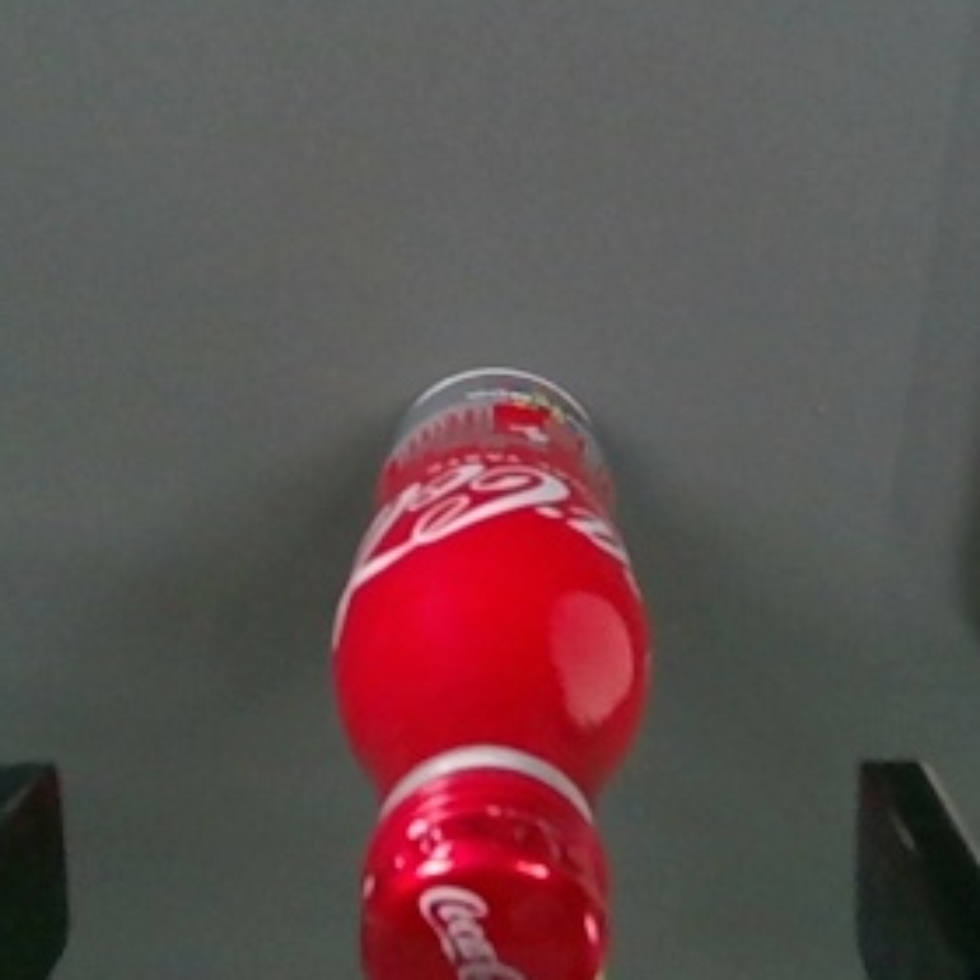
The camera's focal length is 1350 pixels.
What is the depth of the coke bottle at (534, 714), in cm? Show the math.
Real size ≈ 4.3 cm
Opposite edges: (344, 714), (638, 714)
Apparent size = 638 - 344 = 294 px
Distance from the camera = focal length * real size / apparent size = 1350 * 4.3 / 294 = 19.7 cm
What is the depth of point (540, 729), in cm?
18.4
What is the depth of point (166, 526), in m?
0.320
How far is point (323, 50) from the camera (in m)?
0.302
